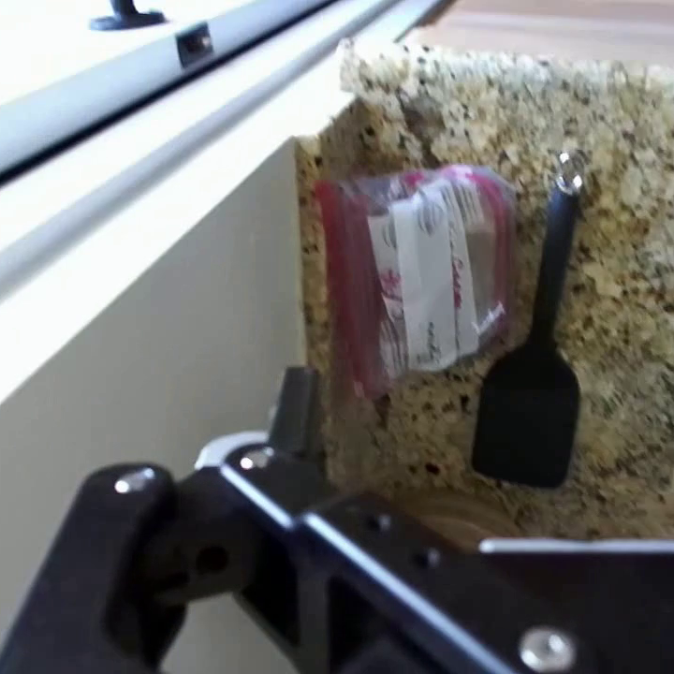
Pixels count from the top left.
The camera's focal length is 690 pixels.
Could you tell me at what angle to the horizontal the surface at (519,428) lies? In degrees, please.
Approx. 4 deg
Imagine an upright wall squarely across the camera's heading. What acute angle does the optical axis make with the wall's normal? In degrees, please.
Approx. 52 deg
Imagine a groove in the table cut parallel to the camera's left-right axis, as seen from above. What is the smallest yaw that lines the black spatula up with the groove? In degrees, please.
Approx. 88 deg
